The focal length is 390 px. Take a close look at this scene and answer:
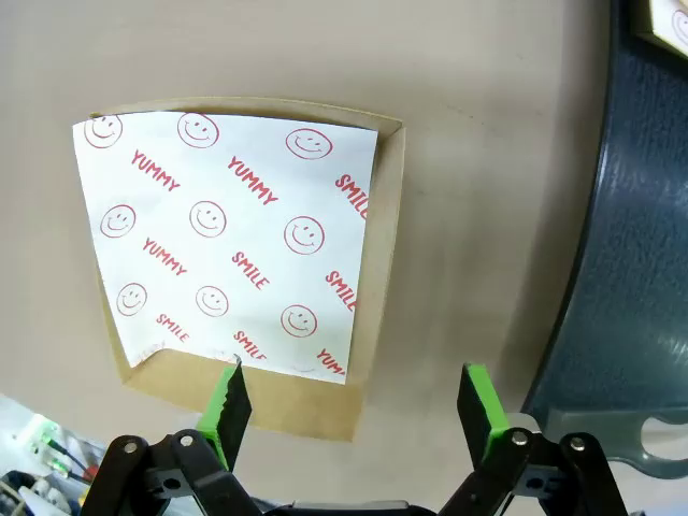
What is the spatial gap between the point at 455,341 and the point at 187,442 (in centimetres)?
13.0

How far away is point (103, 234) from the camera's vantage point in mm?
149

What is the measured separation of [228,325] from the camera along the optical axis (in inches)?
7.35

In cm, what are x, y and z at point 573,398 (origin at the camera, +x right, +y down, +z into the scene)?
(12.1, 7.1, 17.9)

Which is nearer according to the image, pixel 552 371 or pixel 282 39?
pixel 282 39

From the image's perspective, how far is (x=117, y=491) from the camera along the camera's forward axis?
66 mm

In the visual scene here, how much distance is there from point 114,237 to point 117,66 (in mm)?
84

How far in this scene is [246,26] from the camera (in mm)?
138

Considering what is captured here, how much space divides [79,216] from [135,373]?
0.092 m

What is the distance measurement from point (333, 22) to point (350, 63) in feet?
0.064

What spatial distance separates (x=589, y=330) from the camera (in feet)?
0.537

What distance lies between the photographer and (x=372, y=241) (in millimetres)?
163

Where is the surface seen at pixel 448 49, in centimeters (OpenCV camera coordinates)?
(3.9, -8.5, 13.4)

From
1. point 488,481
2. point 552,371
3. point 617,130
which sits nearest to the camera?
point 488,481

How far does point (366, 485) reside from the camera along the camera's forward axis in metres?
0.224

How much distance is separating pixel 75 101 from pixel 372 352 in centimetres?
20.2

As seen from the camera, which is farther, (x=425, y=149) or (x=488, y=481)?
(x=425, y=149)

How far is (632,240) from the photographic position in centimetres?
14.5

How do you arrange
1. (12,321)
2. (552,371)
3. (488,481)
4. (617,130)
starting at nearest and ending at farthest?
(488,481) → (617,130) → (552,371) → (12,321)

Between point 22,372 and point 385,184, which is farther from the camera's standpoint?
point 22,372

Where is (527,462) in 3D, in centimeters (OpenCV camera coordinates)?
(4.4, 4.9, 8.2)

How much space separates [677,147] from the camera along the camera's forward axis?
12.6 centimetres

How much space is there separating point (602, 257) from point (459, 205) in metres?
0.071
